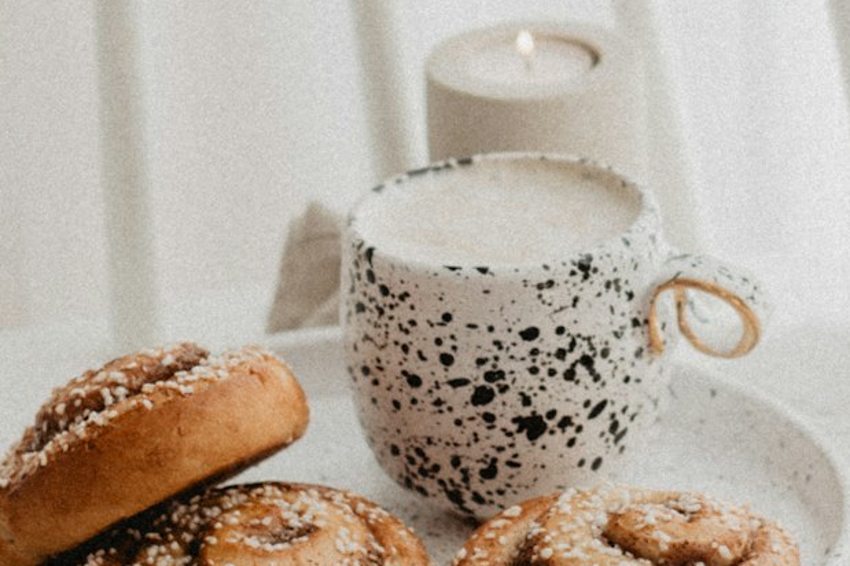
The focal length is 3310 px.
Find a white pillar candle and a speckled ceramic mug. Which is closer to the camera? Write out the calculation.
White pillar candle: pixel (538, 92), depth: about 106.5 cm
Speckled ceramic mug: pixel (519, 322), depth: about 90.0 cm
Compare the depths: 90.0 < 106.5
Answer: speckled ceramic mug
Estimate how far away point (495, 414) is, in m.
0.91
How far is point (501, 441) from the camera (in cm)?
91.2
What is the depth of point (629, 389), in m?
0.92
